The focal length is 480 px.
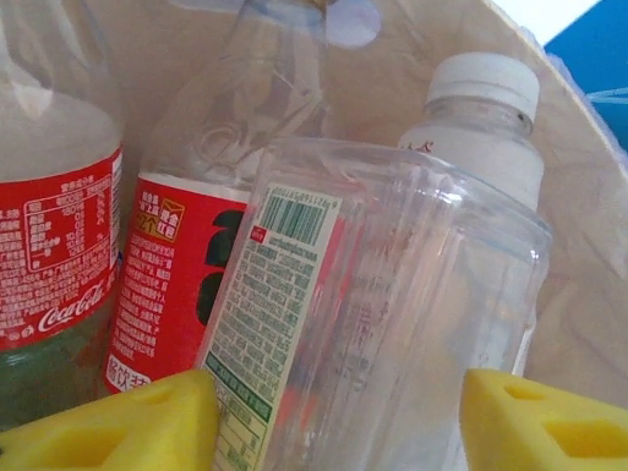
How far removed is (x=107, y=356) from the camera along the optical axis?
0.14 metres

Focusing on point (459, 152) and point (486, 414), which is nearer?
point (486, 414)

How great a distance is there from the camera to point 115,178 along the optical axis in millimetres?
127

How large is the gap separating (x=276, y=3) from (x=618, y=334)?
164 millimetres

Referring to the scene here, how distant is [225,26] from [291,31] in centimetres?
4.9

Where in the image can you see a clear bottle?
(391, 316)

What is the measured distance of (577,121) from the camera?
17.2cm

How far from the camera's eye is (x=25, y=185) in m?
0.10

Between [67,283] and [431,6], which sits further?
[431,6]

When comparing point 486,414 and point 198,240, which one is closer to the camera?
point 486,414

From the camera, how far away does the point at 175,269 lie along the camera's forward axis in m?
0.13

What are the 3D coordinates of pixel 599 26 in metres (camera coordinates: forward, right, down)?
(0.314, 0.195, -0.143)

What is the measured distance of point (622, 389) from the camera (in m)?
0.16

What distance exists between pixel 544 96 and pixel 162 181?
0.14 meters

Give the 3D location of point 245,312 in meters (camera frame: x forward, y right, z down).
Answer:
(0.101, -0.014, 0.016)

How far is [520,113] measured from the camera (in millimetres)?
163

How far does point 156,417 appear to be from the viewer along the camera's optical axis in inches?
2.92
